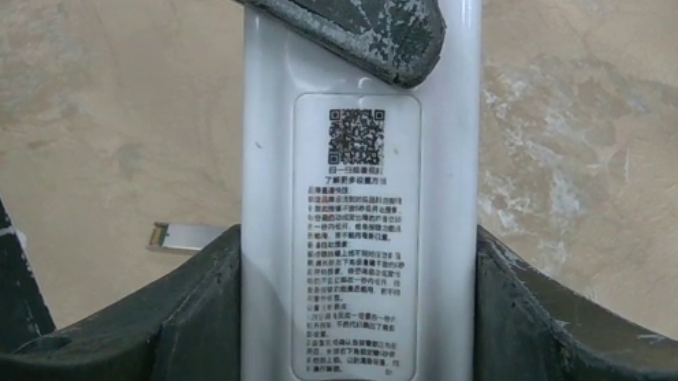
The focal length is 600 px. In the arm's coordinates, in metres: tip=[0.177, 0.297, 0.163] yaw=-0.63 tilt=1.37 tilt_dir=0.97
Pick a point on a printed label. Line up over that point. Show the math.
Printed label: at (358, 130)
Where the gripper would land: (360, 239)
Error right in the image: about 0.006 m
Error up in the image: about 0.004 m
Image right, in the arm's axes = (cos(yaw), sin(yaw)) = (cos(-0.63), sin(-0.63)) = (0.808, -0.589)
Image up, in the arm's axes = (-sin(yaw), cos(yaw)) = (0.589, 0.808)
Move = error right * image right + error up * image up = 0.006 * (0.808, -0.589) + 0.004 * (0.589, 0.808) = (0.007, 0.000) m
Target = tip + move = (0.177, 0.297) + (0.007, 0.000) = (0.184, 0.297) m
Distance to move = sqrt(0.007^2 + 0.000^2) = 0.007 m
Lined up already (within 0.02 m)? 0.007 < 0.02, so yes
